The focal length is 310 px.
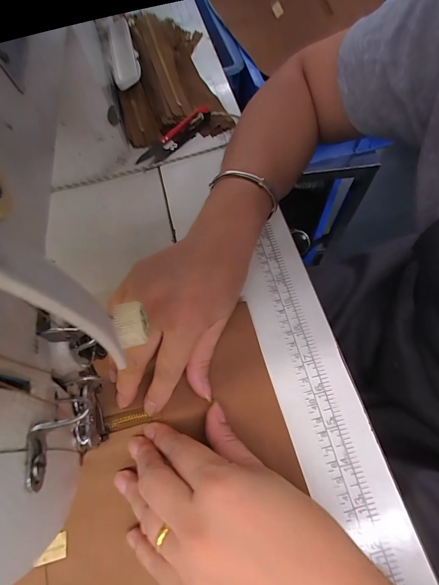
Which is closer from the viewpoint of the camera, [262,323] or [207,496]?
[207,496]

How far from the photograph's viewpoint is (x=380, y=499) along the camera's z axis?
0.706ft

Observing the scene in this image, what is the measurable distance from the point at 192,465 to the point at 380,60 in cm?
32.1

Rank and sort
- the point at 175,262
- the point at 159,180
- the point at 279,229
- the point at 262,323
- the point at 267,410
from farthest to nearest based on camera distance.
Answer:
the point at 159,180
the point at 279,229
the point at 262,323
the point at 267,410
the point at 175,262

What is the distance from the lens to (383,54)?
240 mm

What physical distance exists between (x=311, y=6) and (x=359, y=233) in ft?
1.772

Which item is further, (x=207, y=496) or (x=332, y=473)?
(x=332, y=473)

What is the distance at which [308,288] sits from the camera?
0.927 feet

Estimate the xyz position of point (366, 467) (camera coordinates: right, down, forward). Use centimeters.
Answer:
(10.5, 12.5, 22.3)

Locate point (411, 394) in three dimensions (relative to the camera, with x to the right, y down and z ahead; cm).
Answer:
(23.5, 12.5, 38.2)

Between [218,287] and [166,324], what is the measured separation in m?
0.046

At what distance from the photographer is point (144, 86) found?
0.379 meters

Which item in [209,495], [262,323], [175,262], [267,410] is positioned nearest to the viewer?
[209,495]

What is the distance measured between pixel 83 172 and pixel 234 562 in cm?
34.8

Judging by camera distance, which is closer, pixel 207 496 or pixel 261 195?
pixel 207 496

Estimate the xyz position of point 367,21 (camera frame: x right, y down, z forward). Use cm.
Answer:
(12.2, -22.4, 25.8)

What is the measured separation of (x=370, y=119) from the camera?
276 millimetres

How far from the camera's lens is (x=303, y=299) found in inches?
10.95

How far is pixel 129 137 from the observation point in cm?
35.7

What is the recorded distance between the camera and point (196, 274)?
8.54 inches

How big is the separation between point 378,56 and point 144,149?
0.242 m

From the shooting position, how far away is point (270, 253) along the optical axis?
0.984 ft

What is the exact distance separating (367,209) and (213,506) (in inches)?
33.37
